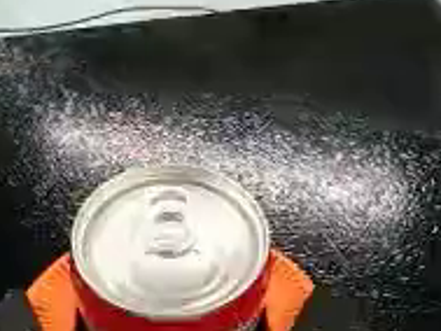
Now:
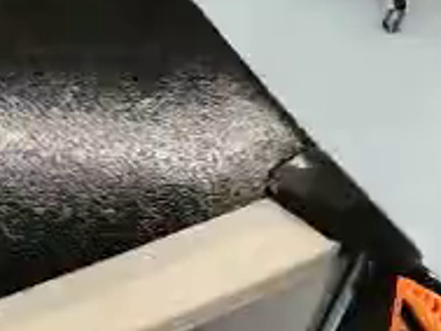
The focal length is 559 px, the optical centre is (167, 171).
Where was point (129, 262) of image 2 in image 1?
out of view
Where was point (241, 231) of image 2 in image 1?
out of view
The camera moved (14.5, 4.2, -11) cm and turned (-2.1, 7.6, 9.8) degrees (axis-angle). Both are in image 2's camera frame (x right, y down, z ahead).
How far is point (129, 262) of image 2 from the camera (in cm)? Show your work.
In image 1: out of view, so can't triangulate
Depth ≈ 32.8 cm
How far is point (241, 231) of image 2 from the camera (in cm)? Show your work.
In image 1: out of view, so can't triangulate
Depth ≈ 34.1 cm
